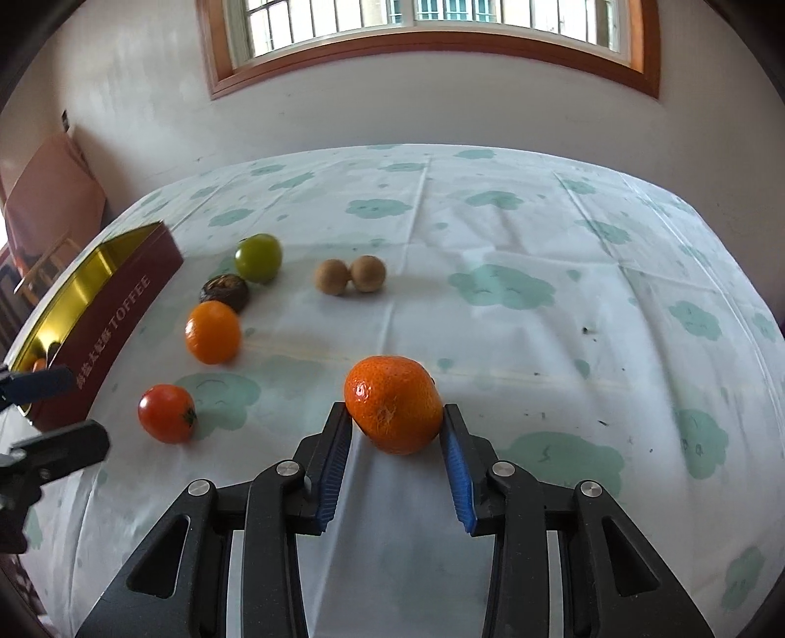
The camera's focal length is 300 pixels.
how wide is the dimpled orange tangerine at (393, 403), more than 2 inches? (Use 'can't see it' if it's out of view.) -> No
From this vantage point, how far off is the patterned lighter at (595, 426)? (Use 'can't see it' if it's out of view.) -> can't see it
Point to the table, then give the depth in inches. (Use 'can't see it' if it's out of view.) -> (540, 295), 6.9 inches
